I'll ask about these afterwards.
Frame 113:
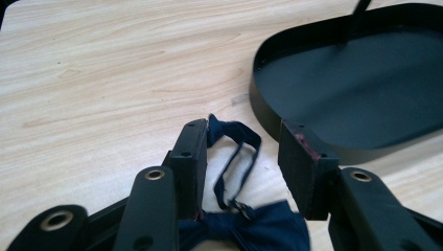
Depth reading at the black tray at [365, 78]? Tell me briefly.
Close to 24.4 centimetres.
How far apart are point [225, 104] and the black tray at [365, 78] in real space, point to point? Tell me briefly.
I get 15.8 centimetres.
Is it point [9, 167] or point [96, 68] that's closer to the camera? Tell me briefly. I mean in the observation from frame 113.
Point [9, 167] is nearer the lens.
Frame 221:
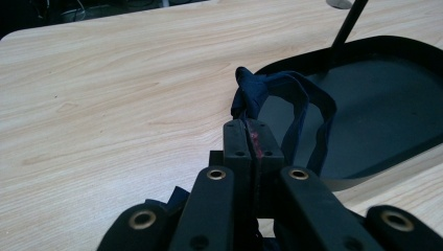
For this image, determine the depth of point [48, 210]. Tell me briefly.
I'd estimate 18.4 centimetres.
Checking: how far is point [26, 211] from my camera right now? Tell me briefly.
It's roughly 18.3 centimetres from the lens.
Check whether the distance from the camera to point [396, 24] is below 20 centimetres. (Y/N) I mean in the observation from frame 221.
N
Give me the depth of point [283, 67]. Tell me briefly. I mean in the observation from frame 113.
Looks like 25.0 centimetres.
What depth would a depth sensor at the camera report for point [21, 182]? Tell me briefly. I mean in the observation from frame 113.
The depth is 17.3 centimetres.
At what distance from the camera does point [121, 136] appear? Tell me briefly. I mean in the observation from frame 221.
Approximately 22.9 centimetres.
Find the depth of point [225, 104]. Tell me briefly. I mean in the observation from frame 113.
22.2 centimetres or so.
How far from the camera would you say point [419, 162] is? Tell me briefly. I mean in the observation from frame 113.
Roughly 19.2 centimetres from the viewpoint.
